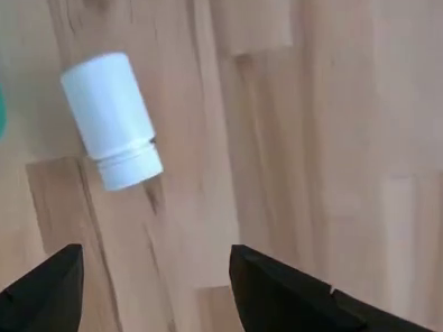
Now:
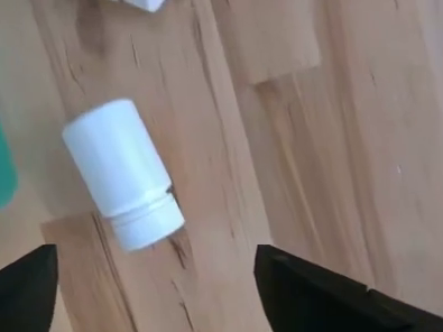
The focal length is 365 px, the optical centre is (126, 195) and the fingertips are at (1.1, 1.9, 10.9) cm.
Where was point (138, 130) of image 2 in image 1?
[131, 83]
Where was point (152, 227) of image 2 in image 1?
[134, 171]
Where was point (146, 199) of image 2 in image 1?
[132, 145]
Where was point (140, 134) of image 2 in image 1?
[132, 86]
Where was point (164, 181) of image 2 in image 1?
[149, 132]
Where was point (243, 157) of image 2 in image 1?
[218, 119]
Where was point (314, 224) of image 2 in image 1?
[270, 186]
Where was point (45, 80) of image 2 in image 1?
[44, 25]
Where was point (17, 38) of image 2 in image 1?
out of view
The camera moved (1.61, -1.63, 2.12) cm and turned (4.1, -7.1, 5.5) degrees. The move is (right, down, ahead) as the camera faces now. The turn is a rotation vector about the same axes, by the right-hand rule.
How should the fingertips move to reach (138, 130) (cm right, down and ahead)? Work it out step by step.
Same point in image 1: (131, 83)
Lens distortion: small
Without the rotation = (131, 83) rotated by (-4.1, 7.1, -5.5) degrees = (167, 108)
Shift in x = 167 - 138 = 29 px
Pixels from centre = 167 - 126 = 41 px
Depth = (focal length * move right - pixels from centre * move ahead) / shift = (365 * 1.61 - 41 * 2.12) / 29 = (587.65 - 86.92) / 29 = 500.73 / 29 = 17.3 cm
Right of the camera = (x - centre x) * depth / focal length = (138 - 126) * 17.3 / 365 = 0.6 cm
Down from the camera = (y - centre y) * depth / focal length = (130 - 195) * 17.3 / 365 = -3.1 cm
From the fingertips = (right, down, depth) - fingertips = (0.6, -3.1, 17.3) - (1.1, 1.9, 10.9) = (-0.5, -5.0, 6.4) cm
Between the fingers? no
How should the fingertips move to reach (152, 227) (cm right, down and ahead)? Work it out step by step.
Same point in image 1: (134, 171)
Lens distortion: small
Without the rotation = (134, 171) rotated by (-4.1, 7.1, -5.5) degrees = (178, 194)
Shift in y = 194 - 227 = -33 px
Pixels from centre = 194 - 195 = -1 px
Depth = (focal length * move down - pixels from centre * move ahead) / shift = (365 * (-1.63) - (-1) * 2.12) / (-33) = (-594.95 - (-2.12)) / (-33) = -592.83 / (-33) = 18.0 cm
Right of the camera = (x - centre x) * depth / focal length = (152 - 126) * 18.0 / 365 = 1.3 cm
Down from the camera = (y - centre y) * depth / focal length = (227 - 195) * 18.0 / 365 = 1.6 cm
From the fingertips = (right, down, depth) - fingertips = (1.3, 1.6, 18.0) - (1.1, 1.9, 10.9) = (0.2, -0.3, 7.1) cm
Between the fingers? no
